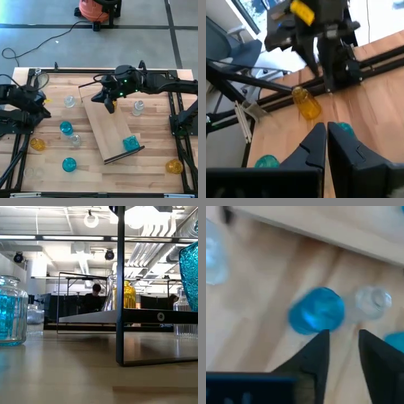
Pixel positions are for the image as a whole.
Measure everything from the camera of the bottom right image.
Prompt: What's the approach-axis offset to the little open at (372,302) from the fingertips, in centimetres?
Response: Around 15.8 cm

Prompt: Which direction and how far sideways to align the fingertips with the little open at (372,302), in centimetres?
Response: Right 5.2 cm

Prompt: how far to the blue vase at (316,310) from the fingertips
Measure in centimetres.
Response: Around 12.3 cm

